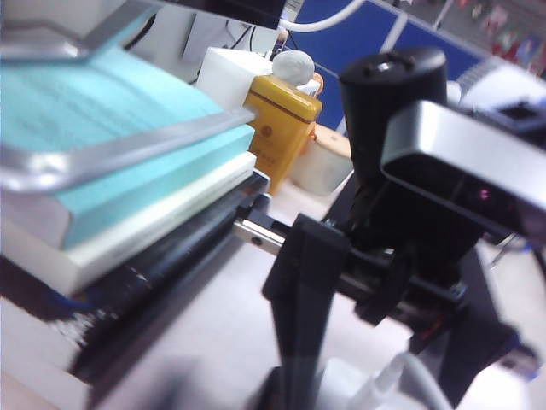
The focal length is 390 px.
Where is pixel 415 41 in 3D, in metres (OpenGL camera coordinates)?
(0.773, 0.939, -2.220)

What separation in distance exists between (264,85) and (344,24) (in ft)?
7.013

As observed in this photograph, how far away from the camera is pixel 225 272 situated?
342 millimetres

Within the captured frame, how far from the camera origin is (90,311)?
0.636 feet

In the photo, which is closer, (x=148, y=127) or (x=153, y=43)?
(x=148, y=127)

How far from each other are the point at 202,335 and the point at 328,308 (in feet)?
0.474

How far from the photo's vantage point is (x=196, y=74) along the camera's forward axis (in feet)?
2.128

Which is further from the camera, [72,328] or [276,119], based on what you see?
[276,119]

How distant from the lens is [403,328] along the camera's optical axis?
396 millimetres

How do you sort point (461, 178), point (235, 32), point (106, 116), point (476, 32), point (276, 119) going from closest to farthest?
point (461, 178) → point (106, 116) → point (276, 119) → point (235, 32) → point (476, 32)

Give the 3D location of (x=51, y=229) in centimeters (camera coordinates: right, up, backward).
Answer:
(-10.7, -1.1, -18.3)

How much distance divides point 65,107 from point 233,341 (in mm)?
196

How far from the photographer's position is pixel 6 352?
193 millimetres

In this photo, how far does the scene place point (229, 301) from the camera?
315 millimetres

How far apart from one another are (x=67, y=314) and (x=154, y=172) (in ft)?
0.307

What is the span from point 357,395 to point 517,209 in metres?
0.086

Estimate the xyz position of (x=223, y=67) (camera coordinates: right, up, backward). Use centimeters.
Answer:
(-7.5, 18.3, -51.2)

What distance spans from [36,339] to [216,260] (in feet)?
0.495

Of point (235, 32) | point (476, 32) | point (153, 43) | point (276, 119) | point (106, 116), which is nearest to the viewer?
point (106, 116)

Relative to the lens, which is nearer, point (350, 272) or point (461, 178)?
point (461, 178)

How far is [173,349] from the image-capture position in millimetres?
255

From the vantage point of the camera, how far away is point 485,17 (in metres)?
3.727

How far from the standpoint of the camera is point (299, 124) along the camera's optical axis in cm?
45.1
